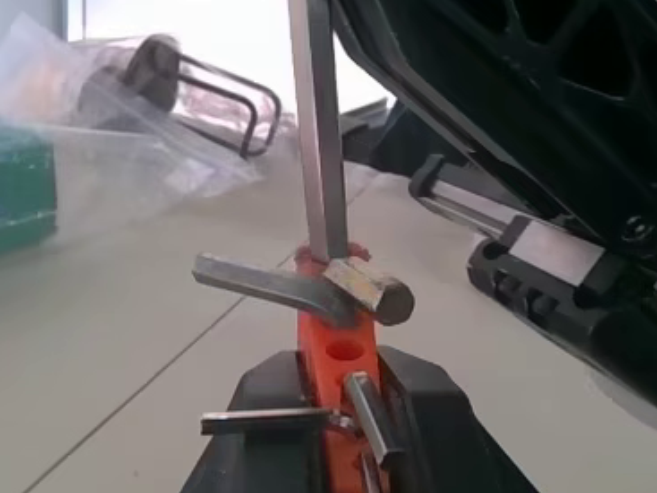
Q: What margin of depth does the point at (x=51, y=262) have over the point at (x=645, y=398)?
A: 0.339 m
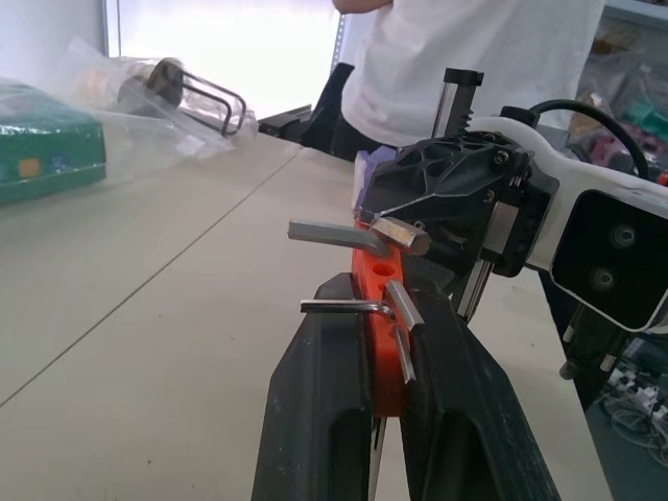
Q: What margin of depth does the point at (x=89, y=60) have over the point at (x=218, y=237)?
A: 0.159 m
